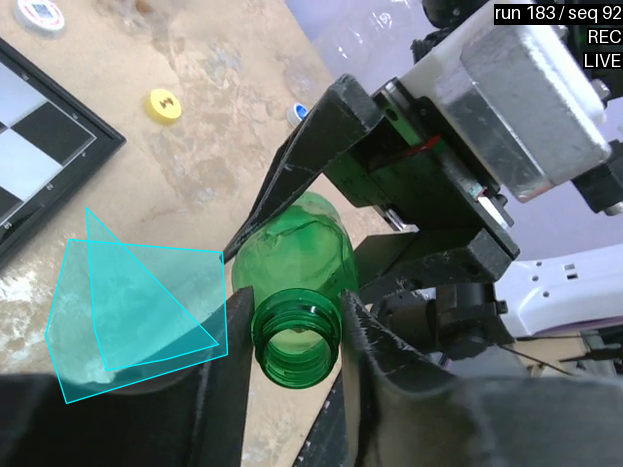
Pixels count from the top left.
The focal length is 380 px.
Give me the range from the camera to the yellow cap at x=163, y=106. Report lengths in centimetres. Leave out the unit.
34.1
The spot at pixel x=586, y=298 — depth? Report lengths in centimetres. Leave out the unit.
32.9
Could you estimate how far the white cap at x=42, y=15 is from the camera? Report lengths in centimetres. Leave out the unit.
28.5
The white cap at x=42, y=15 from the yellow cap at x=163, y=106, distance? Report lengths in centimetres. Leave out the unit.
10.3
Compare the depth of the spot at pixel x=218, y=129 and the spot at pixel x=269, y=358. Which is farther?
spot at pixel x=218, y=129
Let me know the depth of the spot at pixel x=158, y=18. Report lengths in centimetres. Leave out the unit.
38.3
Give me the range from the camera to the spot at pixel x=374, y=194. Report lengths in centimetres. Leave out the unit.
20.1
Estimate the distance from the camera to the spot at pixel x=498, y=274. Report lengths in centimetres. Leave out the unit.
15.2
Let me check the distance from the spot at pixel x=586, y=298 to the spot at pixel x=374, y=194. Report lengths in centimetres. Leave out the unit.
25.5
